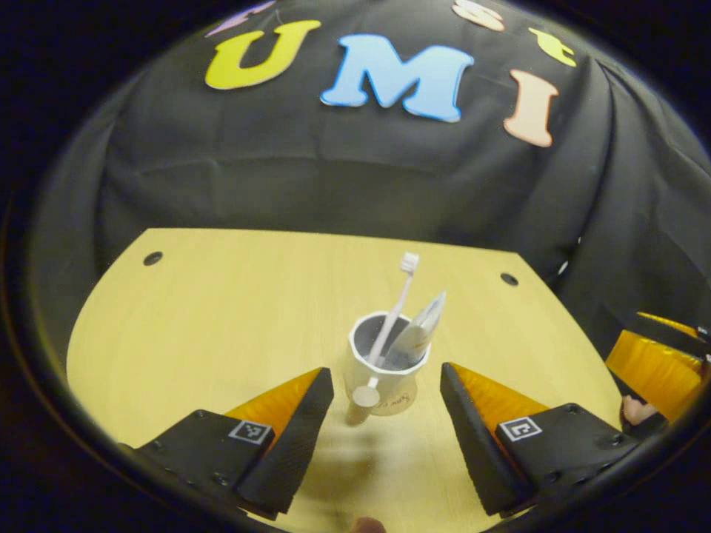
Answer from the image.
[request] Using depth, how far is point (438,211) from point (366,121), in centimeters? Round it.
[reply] 30 centimeters.
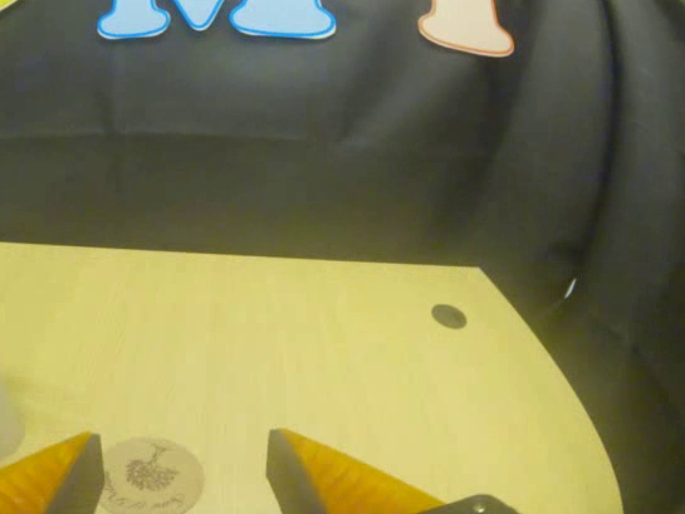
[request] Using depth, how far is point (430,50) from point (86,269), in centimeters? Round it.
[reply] 64 centimeters.
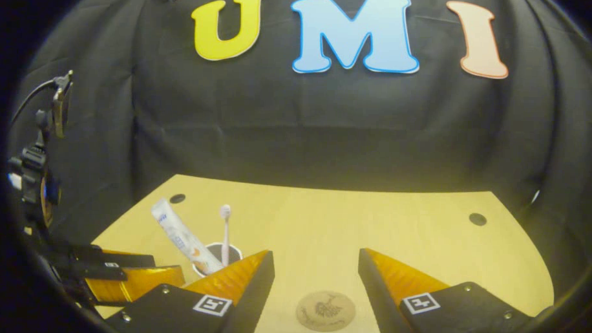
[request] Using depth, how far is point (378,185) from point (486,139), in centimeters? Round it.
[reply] 40 centimeters.
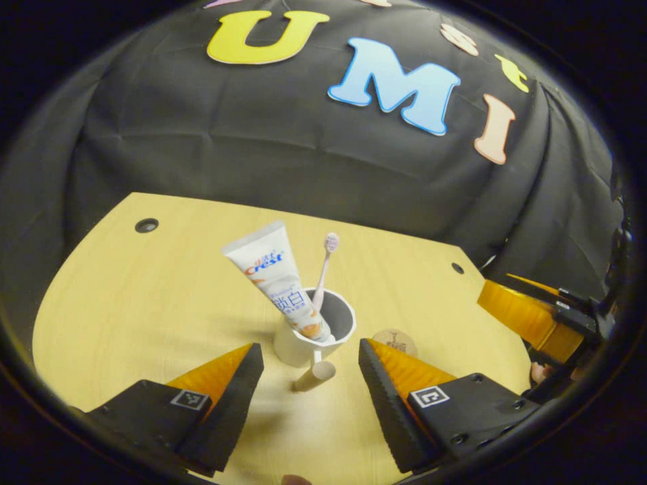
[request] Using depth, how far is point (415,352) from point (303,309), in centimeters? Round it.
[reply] 28 centimeters.
